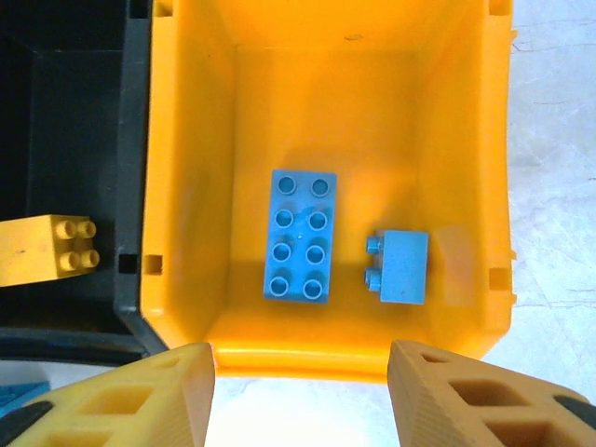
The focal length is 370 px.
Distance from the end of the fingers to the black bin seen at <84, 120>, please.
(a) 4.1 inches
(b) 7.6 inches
b
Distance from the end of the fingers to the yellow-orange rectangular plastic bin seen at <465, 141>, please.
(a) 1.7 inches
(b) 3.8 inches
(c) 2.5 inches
b
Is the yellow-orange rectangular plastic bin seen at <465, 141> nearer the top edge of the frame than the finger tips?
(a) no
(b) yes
b
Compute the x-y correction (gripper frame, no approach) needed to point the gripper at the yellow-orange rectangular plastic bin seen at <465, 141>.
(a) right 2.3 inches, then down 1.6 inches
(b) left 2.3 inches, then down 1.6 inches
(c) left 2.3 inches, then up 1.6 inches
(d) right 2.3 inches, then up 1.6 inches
d
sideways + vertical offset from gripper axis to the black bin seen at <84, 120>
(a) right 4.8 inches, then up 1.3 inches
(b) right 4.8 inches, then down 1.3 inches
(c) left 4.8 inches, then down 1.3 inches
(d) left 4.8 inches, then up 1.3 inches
d
